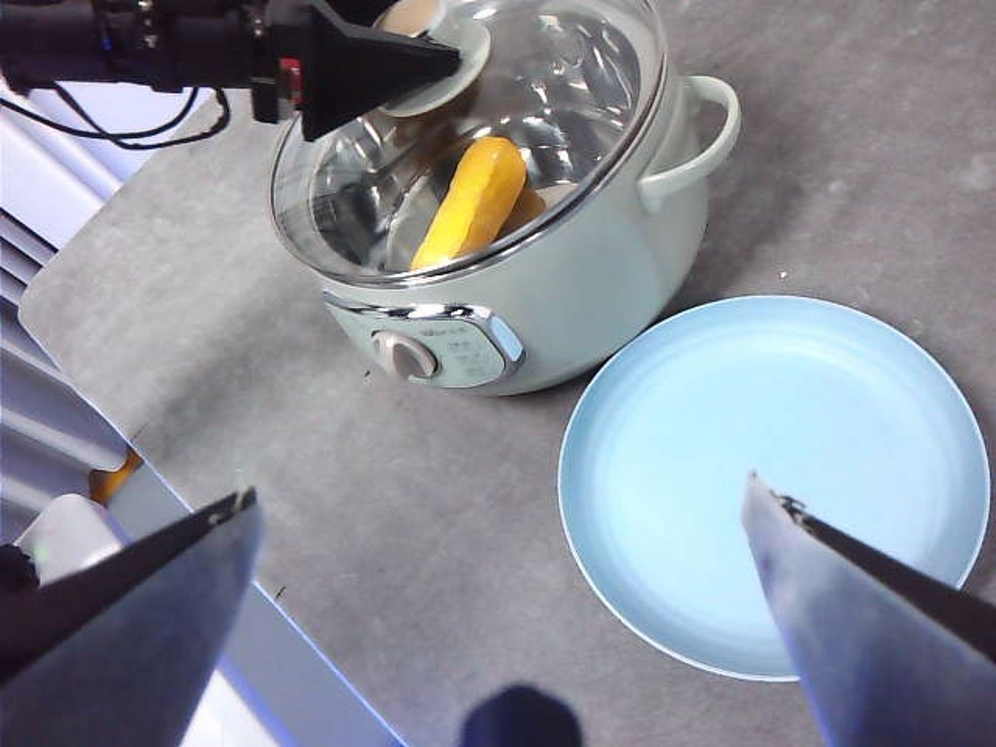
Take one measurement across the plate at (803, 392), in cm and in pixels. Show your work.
Real span ≈ 20.1 cm
Edge pixels: (587, 580), (947, 376)
Span in pixels = √((947 − 587)² + (580 − 376)²) = 414 px
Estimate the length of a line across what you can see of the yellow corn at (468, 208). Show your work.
Real span ≈ 3.9 cm
Edge pixels: (445, 197), (501, 224)
Span in pixels = √((501 − 445)² + (224 − 197)²) = 62 px
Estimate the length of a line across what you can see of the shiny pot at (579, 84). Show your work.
Real span ≈ 22.1 cm
Edge pixels: (341, 323), (674, 69)
Span in pixels = √((674 − 341)² + (323 − 69)²) = 419 px
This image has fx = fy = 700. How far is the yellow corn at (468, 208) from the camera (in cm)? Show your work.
Depth = focal length × real span / span in pixels = 700 × 3.9 / 62 = 44.0 cm
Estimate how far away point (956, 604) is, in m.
0.091
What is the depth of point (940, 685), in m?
0.085
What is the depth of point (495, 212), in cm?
44.1
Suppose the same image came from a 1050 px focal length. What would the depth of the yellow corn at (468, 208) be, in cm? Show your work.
Depth = focal length × real span / span in pixels = 1050 × 3.9 / 62 = 66.0 cm
